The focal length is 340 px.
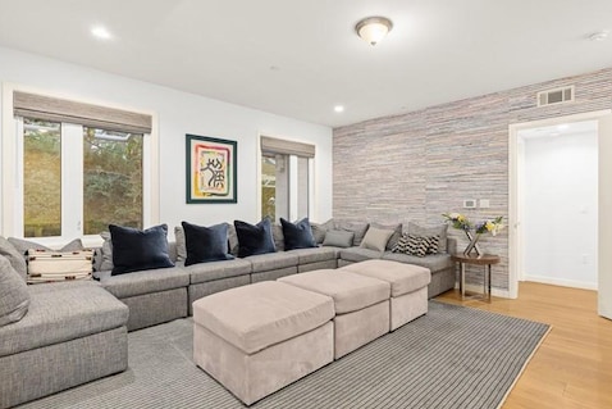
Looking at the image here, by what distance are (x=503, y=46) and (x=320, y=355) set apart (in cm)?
299

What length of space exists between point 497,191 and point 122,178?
14.6 ft

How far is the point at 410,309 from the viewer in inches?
125

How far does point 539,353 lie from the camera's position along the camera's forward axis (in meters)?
2.51

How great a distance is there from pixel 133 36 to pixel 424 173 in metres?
3.84

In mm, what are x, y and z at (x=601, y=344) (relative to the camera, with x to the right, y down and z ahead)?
(2434, 1151, 2637)

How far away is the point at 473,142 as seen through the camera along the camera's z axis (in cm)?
435

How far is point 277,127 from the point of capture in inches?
215

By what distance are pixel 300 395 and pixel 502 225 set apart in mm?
3203

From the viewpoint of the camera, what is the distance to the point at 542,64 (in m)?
3.31

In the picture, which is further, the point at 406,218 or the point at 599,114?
the point at 406,218

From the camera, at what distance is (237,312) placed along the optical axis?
7.07 feet

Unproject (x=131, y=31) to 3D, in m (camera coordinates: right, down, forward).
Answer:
(-1.40, -1.40, 2.90)

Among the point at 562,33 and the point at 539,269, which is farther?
the point at 539,269

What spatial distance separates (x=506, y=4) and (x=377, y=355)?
8.76 feet

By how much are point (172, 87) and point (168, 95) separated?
0.10 metres

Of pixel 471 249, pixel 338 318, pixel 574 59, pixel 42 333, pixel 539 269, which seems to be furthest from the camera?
pixel 539 269

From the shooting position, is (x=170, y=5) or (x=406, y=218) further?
(x=406, y=218)

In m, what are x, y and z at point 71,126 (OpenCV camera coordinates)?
(-2.36, -0.78, 3.64)

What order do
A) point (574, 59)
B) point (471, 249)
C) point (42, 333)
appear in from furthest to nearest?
point (471, 249), point (574, 59), point (42, 333)

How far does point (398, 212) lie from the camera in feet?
17.3

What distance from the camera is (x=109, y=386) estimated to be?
2.16 meters

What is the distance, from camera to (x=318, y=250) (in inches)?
193
